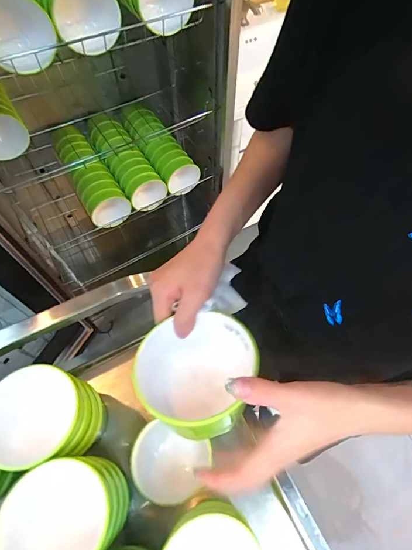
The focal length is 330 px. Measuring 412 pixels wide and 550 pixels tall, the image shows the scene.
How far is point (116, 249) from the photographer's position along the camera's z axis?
1.58 meters

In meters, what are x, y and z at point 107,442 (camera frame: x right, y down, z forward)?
(-0.154, 0.266, 0.553)

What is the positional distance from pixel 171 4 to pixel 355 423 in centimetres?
73.4

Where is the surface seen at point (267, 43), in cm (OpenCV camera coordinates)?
(22.8, -85.3, 116.3)

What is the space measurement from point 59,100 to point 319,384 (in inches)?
41.54

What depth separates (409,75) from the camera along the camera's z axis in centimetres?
32.9

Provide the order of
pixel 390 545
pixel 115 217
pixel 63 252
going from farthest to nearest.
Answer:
pixel 63 252 > pixel 390 545 > pixel 115 217

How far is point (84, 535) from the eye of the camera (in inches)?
15.19

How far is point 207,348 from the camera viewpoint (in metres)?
0.35

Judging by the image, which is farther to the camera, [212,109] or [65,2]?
[212,109]

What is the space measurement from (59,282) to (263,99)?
925 mm

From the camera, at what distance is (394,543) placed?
3.455 ft

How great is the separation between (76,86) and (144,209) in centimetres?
39.4

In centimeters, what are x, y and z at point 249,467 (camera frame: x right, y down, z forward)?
(3.5, 14.9, 26.2)

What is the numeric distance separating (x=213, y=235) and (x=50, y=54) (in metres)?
0.47

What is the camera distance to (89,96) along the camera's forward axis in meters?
1.01

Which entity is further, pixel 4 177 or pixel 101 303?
pixel 4 177

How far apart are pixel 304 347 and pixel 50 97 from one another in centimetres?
96.2

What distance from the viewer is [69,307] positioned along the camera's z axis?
483mm

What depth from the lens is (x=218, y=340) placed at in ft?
1.16

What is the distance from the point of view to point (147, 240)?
1643 millimetres

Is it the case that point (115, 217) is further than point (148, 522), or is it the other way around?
point (115, 217)

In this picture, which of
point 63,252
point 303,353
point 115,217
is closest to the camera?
point 303,353
